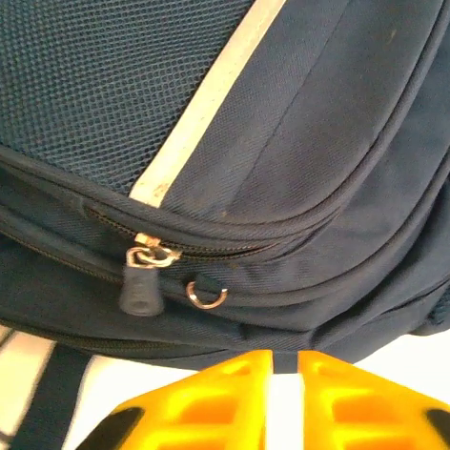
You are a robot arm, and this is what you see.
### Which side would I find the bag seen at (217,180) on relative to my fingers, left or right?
Left

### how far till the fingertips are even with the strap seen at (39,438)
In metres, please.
0.04 metres

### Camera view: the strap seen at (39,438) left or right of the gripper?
Left

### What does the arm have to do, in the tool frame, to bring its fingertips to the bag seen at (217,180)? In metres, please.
Left 0.02 metres, up 0.04 metres and forward 0.04 metres

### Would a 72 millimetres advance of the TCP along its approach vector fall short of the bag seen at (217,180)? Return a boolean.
False

